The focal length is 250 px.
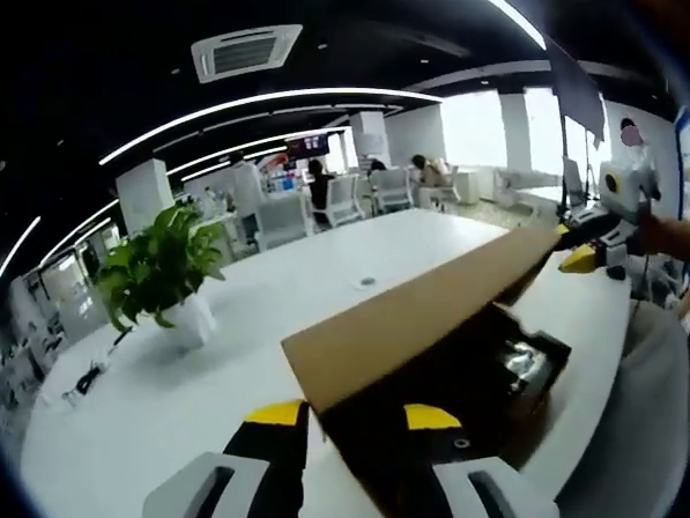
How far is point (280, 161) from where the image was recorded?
6042 mm

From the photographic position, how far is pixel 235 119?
13.050 feet

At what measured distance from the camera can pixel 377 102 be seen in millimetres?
4862

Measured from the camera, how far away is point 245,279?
82.3 cm

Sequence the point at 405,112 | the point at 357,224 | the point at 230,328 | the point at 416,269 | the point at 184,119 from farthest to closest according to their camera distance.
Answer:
the point at 405,112, the point at 184,119, the point at 357,224, the point at 416,269, the point at 230,328

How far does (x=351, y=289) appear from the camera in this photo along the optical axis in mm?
619

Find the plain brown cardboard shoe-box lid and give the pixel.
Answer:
(415, 324)

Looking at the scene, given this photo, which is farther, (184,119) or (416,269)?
(184,119)

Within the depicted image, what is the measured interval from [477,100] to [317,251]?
4910mm

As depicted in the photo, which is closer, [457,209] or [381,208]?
[381,208]

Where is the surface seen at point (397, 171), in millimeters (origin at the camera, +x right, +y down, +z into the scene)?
(685, -1192, 3113)

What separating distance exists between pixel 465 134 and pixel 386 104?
1.996 metres

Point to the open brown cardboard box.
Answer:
[526, 408]

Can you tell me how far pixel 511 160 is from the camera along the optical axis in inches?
137.72

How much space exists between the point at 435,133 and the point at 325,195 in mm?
3686

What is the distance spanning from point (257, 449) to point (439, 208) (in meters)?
3.625

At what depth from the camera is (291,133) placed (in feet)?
19.569

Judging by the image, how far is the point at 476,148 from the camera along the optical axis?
13.357 ft

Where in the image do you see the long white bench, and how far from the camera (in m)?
(202,368), 0.418 m

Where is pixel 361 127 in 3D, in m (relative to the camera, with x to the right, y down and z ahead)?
(0.355, -3.179, 5.285)
